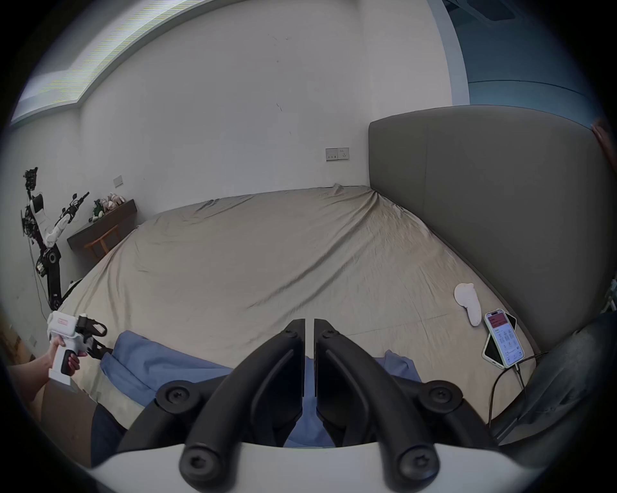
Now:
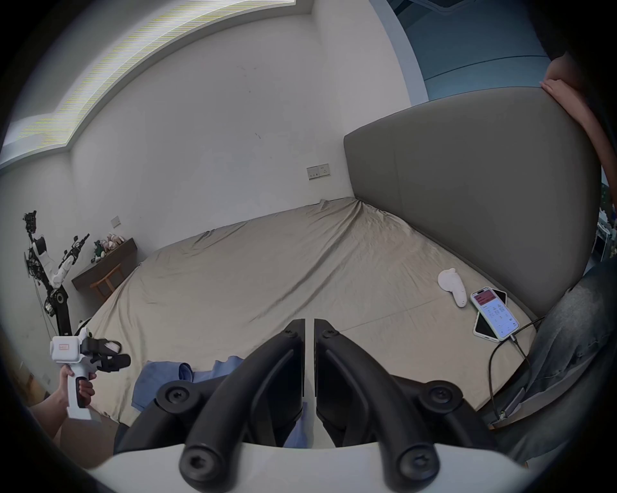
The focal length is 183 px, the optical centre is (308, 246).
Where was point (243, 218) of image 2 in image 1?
[251, 191]
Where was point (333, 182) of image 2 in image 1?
[350, 167]
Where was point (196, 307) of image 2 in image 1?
[189, 281]
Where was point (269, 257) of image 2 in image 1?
[276, 237]
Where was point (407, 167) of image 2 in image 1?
[438, 167]
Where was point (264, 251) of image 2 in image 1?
[271, 229]
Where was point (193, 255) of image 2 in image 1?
[194, 224]
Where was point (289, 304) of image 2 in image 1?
[294, 294]
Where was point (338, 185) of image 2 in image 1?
[355, 171]
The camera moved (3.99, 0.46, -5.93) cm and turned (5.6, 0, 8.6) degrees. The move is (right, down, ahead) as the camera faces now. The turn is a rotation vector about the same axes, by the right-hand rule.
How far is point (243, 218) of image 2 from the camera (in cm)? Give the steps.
Same point in image 1: (251, 191)
Lens distortion: small
With the camera's turn undone = (251, 191) rotated by (-5.6, 0, -8.6) degrees = (246, 219)
Shift in x = 246 - 243 = 3 px, too small to triangulate
Depth: about 145.0 cm
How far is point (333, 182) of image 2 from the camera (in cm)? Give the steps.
Same point in image 1: (350, 167)
Lens distortion: too large to triangulate
Depth: about 140.9 cm
